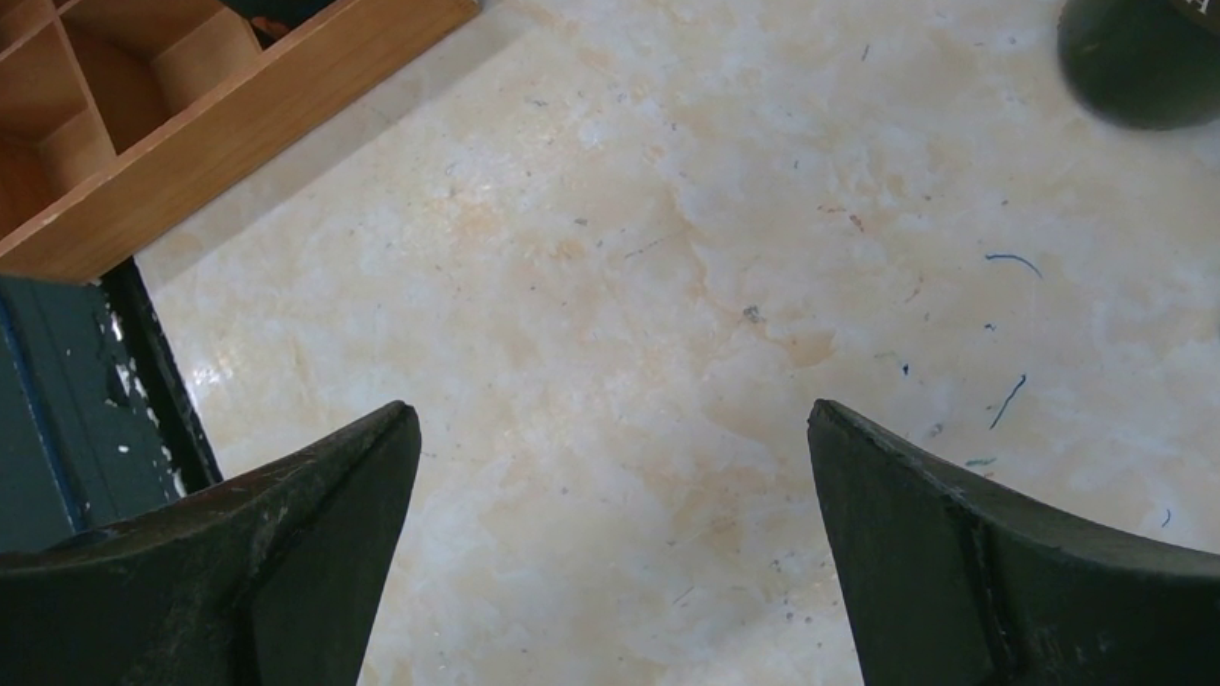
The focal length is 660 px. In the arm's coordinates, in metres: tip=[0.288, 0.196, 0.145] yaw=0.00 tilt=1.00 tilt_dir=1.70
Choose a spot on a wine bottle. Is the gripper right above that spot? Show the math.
Wine bottle: pixel (1165, 31)
Going straight down, the gripper lands at: (680, 410)
Gap right in the image ≈ 0.155 m
Gap up in the image ≈ 0.115 m
Image right, in the arm's axes = (cos(yaw), sin(yaw)) = (cos(0.00), sin(0.00)) = (1.000, 0.000)
Image up, in the arm's axes = (-sin(yaw), cos(yaw)) = (0.000, 1.000)
Move = gap right × image right + gap up × image up = 0.155 × (1.000, 0.000) + 0.115 × (0.000, 1.000) = (0.155, 0.115) m
Target = tip + move = (0.288, 0.196) + (0.155, 0.115) = (0.443, 0.311) m
Length of the move = √(0.155² + 0.115²) = 0.193 m
Lined up (within 0.02 m)? 0.193 ≥ 0.02, so no
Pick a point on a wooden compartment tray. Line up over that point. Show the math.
Wooden compartment tray: pixel (145, 107)
Going straight down, the gripper lands at: (680, 410)
Gap right in the image ≈ -0.266 m
Gap up in the image ≈ 0.149 m
Image right, in the arm's axes = (cos(yaw), sin(yaw)) = (cos(0.00), sin(0.00)) = (1.000, 0.000)
Image up, in the arm's axes = (-sin(yaw), cos(yaw)) = (0.000, 1.000)
Move = gap right × image right + gap up × image up = -0.266 × (1.000, 0.000) + 0.149 × (0.000, 1.000) = (-0.266, 0.149) m
Target = tip + move = (0.288, 0.196) + (-0.266, 0.149) = (0.022, 0.345) m
Length of the move = √((-0.266)² + 0.149²) = 0.305 m
Lined up already (within 0.02 m)? 0.305 ≥ 0.02, so no
